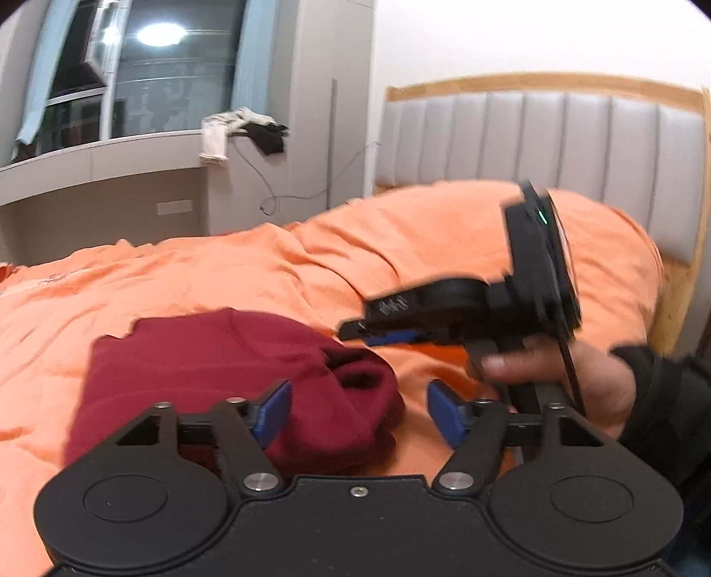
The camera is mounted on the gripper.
Operator: How far from the camera would you say the surface at (101, 250) is? In m, please. A rough figure will do. Leave out the unit.
Robot: 0.91
Operator: Find the depth of the surface at (288, 209). In m, please. A rough figure will do. Leave out the unit.
Robot: 1.86
Operator: What depth does the camera see the surface at (286, 108) at? In m, please. A rough figure will do. Leave out the unit.
Robot: 1.66
Operator: Find the depth of the surface at (299, 92). In m, please. A rough figure will do. Leave out the unit.
Robot: 1.61
Operator: How far does the surface at (288, 209) sit from the surface at (147, 286)? In m, please. A rough figure will do. Leave out the unit.
Robot: 1.52
Operator: Which lies at the greater depth: the surface at (516, 338) or the surface at (191, 281)?
Robot: surface at (191, 281)
Operator: Estimate the camera's range to the surface at (147, 286). In m, please. A rough figure will do. Leave out the unit.
Robot: 0.45
Operator: How far is it from the surface at (286, 108) over to the surface at (101, 250)? In m, please. A rough figure will do. Leave out the unit.
Robot: 1.32
